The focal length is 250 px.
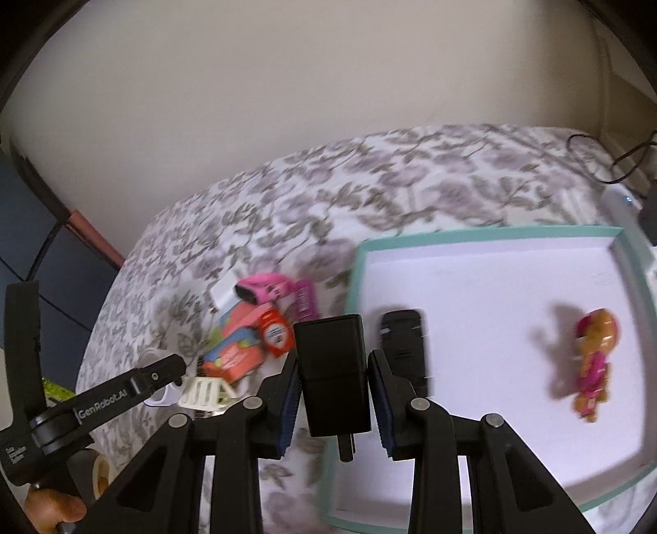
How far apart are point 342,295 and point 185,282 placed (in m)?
0.288

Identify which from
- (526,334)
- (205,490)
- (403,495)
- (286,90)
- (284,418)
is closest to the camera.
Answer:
(284,418)

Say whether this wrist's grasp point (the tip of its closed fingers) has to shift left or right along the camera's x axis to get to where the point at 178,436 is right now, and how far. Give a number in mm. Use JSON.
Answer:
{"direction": "left", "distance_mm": 46}

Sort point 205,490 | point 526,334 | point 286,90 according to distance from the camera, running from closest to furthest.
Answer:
point 526,334 < point 205,490 < point 286,90

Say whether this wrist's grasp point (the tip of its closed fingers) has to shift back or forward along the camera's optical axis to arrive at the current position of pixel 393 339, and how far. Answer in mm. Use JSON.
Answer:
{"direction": "forward", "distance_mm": 45}

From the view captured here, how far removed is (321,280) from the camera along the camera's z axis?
0.264m

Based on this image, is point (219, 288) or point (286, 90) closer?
point (219, 288)

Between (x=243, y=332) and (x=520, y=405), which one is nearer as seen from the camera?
(x=520, y=405)

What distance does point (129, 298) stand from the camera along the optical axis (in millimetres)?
474

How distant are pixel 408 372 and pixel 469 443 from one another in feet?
0.325

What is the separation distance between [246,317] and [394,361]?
0.514 ft

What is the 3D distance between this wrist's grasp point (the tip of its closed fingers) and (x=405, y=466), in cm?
10.3

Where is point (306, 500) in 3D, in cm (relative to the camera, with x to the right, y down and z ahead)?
(-2.2, 17.1, 15.1)

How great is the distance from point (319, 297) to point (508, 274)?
7.21 inches

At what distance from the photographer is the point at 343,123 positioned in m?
0.420

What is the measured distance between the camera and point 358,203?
0.304 metres

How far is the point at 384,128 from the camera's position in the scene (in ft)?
1.341

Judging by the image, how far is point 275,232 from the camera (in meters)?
0.339

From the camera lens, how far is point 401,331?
0.174 meters

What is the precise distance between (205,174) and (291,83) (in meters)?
0.377

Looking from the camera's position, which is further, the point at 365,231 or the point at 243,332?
the point at 365,231

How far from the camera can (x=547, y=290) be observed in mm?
160

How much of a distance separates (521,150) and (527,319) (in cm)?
27.5

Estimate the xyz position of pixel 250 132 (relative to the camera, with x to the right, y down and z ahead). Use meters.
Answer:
(-0.187, -0.356, 0.470)

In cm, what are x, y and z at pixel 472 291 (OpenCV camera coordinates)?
(11.8, 0.1, 19.2)

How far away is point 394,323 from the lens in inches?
7.07

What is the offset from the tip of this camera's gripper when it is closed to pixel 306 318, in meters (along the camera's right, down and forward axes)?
(-0.026, -0.010, 0.106)
